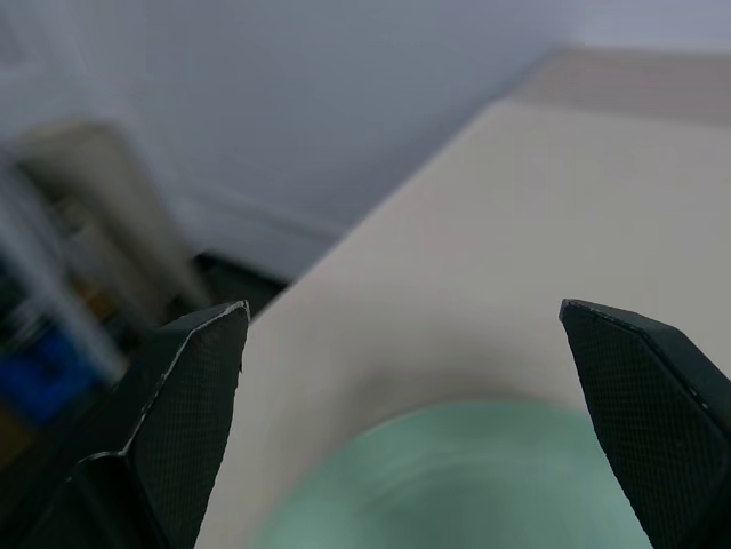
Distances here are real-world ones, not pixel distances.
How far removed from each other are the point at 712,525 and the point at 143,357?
85 millimetres

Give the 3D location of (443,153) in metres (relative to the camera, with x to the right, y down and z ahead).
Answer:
(0.068, -0.108, 0.395)

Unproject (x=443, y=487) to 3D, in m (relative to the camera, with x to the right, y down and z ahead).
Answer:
(0.029, 0.079, 0.169)

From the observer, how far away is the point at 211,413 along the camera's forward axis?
79mm

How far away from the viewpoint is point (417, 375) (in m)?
0.206

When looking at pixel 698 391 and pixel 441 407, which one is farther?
pixel 441 407

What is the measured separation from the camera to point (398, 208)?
333mm

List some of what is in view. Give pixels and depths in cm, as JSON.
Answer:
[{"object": "green plate", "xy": [480, 480], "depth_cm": 16.9}]

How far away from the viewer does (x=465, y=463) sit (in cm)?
17.3

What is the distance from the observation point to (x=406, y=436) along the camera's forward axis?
0.586 feet

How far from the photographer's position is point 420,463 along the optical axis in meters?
0.174

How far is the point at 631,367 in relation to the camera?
3.01 inches

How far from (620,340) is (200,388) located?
7.3 cm

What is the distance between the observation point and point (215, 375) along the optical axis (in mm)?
82

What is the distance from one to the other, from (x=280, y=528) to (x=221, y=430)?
0.101 meters

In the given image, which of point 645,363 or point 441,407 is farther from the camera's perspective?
point 441,407

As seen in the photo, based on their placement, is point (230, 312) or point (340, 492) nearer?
point (230, 312)
